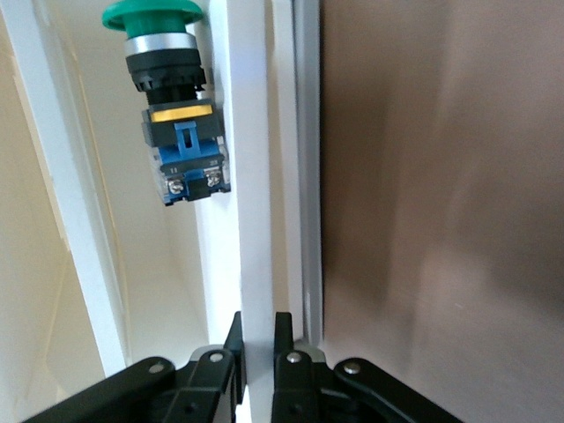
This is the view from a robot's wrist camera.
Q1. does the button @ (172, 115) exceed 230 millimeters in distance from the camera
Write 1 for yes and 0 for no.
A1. 0

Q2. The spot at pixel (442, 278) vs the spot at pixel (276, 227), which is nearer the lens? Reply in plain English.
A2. Depth-wise, of the spot at pixel (442, 278) and the spot at pixel (276, 227), the nearer is the spot at pixel (442, 278).

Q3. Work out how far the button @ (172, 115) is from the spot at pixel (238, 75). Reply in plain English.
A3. The button @ (172, 115) and the spot at pixel (238, 75) sit about 46 millimeters from each other.

